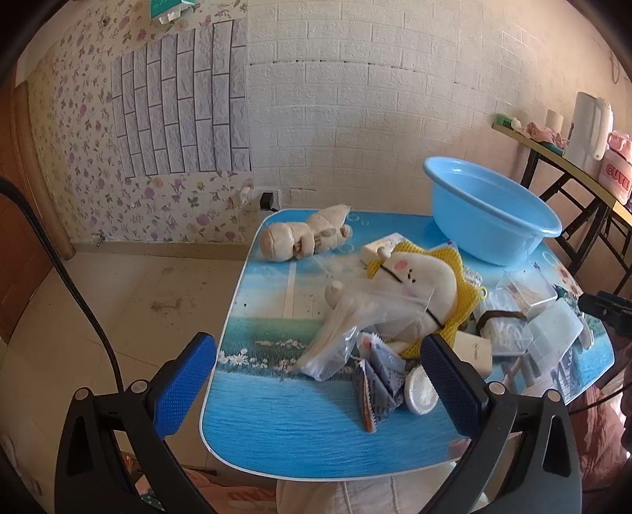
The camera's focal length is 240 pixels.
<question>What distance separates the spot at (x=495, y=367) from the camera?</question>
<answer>17.1 centimeters</answer>
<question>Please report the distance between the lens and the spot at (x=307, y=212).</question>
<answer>37.9 centimeters</answer>
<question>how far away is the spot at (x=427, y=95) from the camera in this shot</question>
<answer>59.5 centimeters</answer>
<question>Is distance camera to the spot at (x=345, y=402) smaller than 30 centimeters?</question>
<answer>Yes</answer>
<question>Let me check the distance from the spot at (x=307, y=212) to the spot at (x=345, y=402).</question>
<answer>28.9 centimeters</answer>
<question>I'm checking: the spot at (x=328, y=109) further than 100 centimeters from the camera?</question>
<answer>No</answer>
